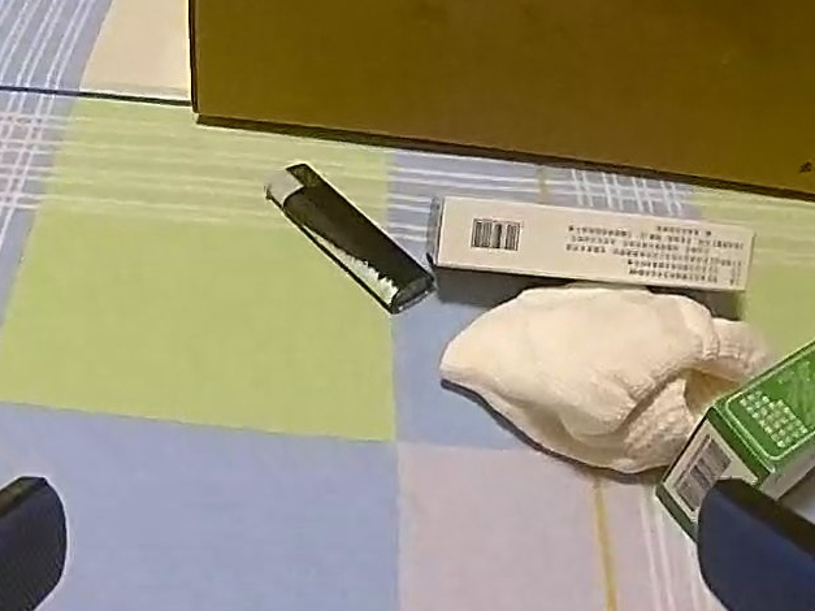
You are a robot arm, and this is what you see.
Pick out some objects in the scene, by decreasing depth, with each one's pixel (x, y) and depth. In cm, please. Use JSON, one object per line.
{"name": "small white box", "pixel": [488, 234], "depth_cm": 35.9}
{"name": "white cloth", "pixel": [619, 380], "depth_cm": 30.4}

